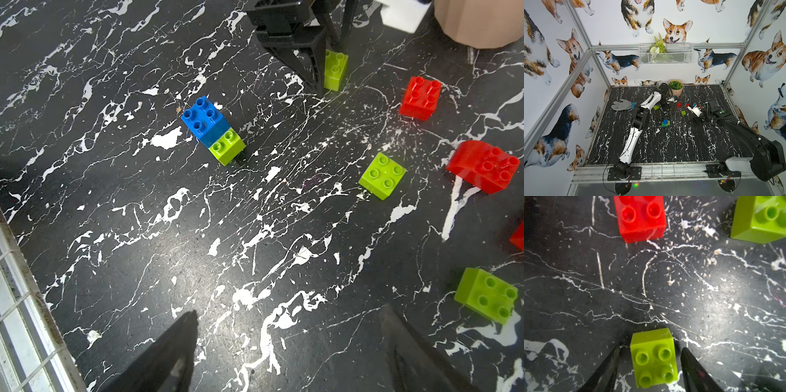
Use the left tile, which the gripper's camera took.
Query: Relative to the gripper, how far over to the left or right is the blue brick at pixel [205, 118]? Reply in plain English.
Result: To be in line with the blue brick at pixel [205, 118], the fingertips should slide 84 millimeters to the left.
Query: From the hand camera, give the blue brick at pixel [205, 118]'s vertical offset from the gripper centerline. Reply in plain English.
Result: Aligning the fingers with the blue brick at pixel [205, 118], as seen in the wrist camera, takes a vertical move of 58 millimeters up.
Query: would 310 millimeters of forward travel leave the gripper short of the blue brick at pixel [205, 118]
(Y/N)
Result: N
